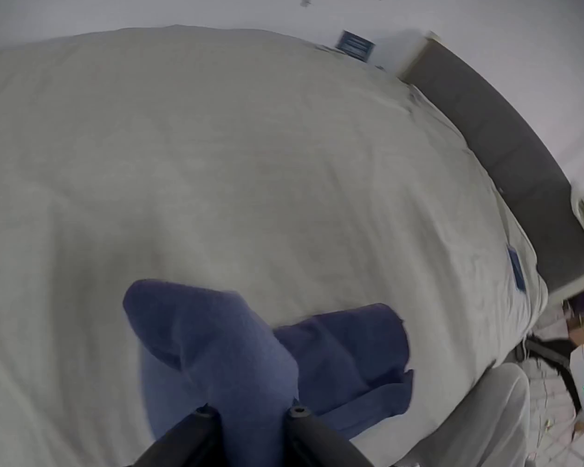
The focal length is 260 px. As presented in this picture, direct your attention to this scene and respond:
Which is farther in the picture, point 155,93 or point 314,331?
point 155,93

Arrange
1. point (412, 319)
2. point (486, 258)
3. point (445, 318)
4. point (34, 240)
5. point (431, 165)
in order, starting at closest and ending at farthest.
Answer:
1. point (34, 240)
2. point (412, 319)
3. point (445, 318)
4. point (486, 258)
5. point (431, 165)

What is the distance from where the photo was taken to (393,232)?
42.2 cm

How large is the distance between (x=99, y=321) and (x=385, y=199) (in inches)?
17.99

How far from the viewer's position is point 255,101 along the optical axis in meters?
0.47

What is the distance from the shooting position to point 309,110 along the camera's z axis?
1.716 ft

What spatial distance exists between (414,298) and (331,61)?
841 mm

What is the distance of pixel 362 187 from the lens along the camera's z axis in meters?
0.44

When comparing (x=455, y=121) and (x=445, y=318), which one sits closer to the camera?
(x=445, y=318)

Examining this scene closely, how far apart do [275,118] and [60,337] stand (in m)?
0.46

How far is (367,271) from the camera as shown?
1.154 feet

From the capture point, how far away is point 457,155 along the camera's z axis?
0.79 metres

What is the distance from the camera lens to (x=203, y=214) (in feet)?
0.95

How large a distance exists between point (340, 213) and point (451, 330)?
27.4 centimetres

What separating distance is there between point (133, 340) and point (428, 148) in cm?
81.8

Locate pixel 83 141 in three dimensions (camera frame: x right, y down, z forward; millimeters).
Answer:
(-276, -143, 275)

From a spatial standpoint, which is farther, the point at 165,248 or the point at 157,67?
the point at 157,67

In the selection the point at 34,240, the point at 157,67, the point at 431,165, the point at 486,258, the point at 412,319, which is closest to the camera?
the point at 34,240

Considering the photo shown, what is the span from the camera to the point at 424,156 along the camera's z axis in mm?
650

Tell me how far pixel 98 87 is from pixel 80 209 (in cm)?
29.3

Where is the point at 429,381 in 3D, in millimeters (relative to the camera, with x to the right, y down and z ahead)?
(209, 202, 310)

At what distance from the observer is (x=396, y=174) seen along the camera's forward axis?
1.722 feet

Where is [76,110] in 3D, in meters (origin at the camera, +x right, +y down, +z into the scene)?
(-0.330, -0.221, 0.302)
